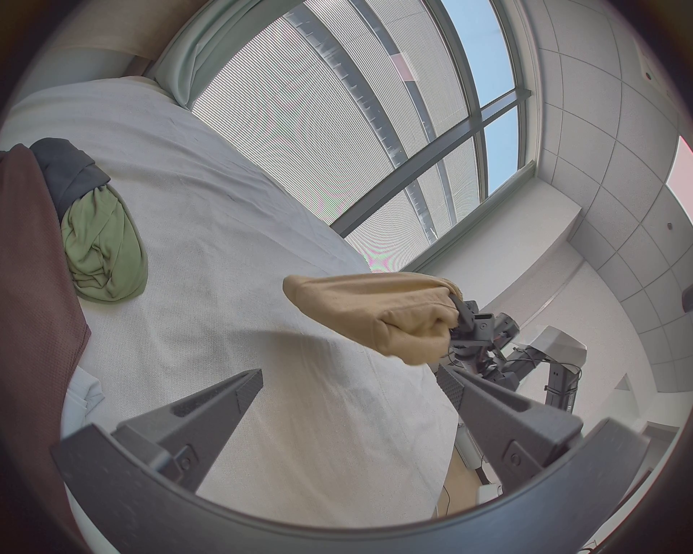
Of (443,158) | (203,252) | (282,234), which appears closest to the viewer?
(203,252)

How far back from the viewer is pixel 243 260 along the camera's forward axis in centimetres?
33.5

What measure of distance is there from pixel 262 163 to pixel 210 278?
1.02 metres

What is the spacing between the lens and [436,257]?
81.42 inches

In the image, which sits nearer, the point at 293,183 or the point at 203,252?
the point at 203,252

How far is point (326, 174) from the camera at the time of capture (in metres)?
1.18

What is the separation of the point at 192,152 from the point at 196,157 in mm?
23

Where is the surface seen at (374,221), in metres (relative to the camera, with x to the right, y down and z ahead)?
(0.241, -0.478, 1.551)

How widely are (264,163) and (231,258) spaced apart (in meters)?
0.95

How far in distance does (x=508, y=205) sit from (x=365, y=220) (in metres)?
1.93

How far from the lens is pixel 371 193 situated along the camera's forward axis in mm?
1420

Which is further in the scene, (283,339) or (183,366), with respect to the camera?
(283,339)

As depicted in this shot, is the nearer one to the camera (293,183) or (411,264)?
(293,183)

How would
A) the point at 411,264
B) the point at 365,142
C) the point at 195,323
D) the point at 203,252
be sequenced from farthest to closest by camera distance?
1. the point at 411,264
2. the point at 365,142
3. the point at 203,252
4. the point at 195,323

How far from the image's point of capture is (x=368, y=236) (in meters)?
1.64

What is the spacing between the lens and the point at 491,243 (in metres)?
1.79

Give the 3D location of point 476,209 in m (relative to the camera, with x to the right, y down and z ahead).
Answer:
(1.504, -0.795, 1.825)

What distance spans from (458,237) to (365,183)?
4.349 ft

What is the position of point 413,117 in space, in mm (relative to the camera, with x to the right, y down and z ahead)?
(482, -1167, 1052)

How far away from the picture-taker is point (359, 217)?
4.714 feet

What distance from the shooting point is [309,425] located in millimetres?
222

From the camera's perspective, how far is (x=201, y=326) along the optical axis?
0.628 feet

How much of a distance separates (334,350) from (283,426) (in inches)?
8.27
